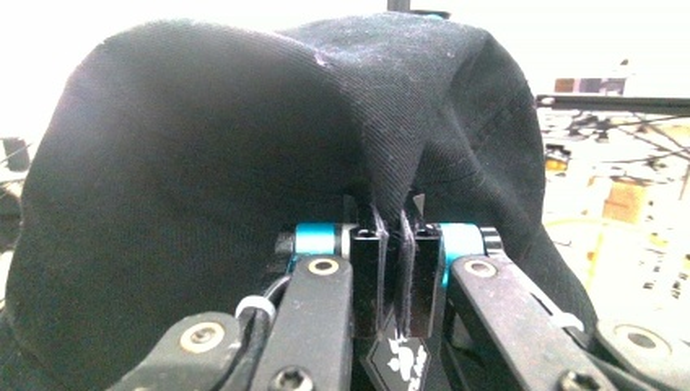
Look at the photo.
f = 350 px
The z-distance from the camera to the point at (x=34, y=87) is 1.30 m.
